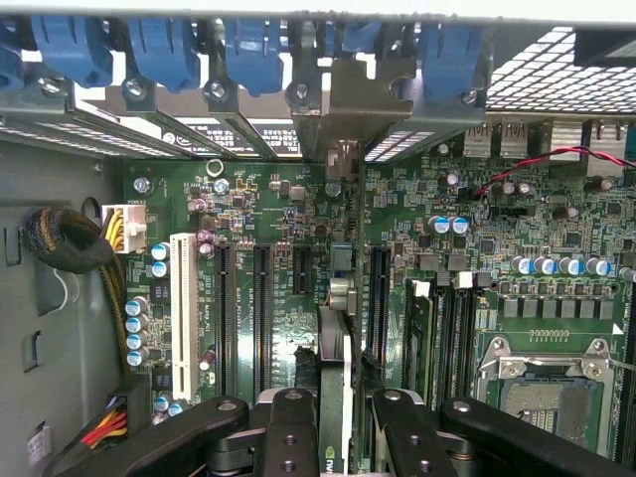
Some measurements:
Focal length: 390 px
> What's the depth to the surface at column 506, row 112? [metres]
0.166 metres
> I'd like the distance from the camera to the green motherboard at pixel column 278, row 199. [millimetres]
205 millimetres
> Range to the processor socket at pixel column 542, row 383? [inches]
8.4 inches
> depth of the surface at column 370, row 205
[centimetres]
20.6 centimetres
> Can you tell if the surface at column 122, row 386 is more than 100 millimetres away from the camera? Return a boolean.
true
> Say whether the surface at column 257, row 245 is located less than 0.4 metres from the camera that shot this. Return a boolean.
true
